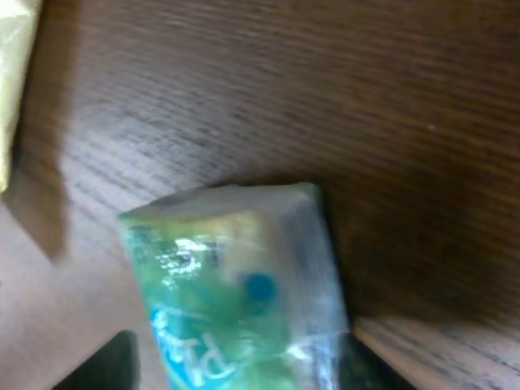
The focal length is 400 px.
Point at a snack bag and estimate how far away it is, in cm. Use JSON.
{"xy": [228, 244], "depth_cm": 8.1}
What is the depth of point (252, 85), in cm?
10.1
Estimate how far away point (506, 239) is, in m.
0.08
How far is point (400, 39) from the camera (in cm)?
7.9
